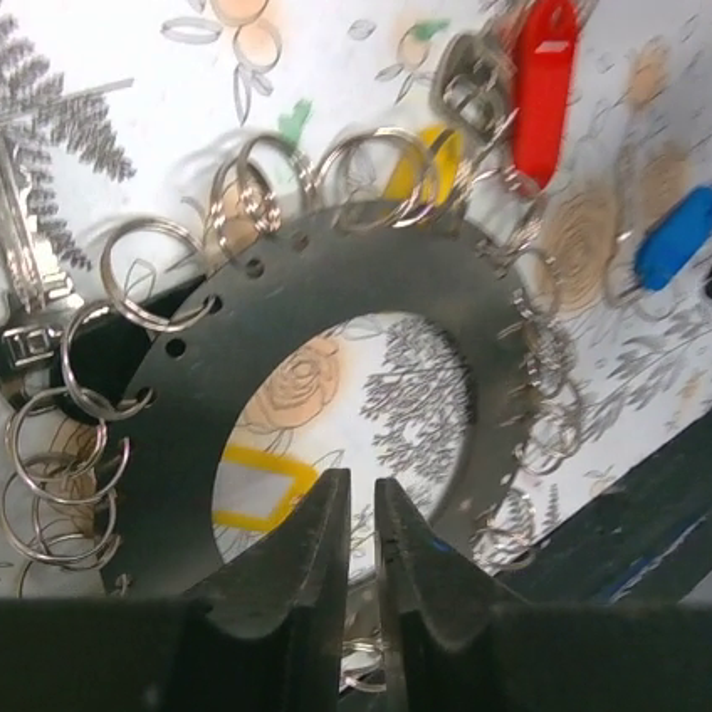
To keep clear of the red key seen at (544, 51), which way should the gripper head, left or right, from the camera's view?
left

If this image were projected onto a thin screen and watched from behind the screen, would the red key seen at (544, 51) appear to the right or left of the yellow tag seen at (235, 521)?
left

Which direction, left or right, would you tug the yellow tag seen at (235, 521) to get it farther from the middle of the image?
left

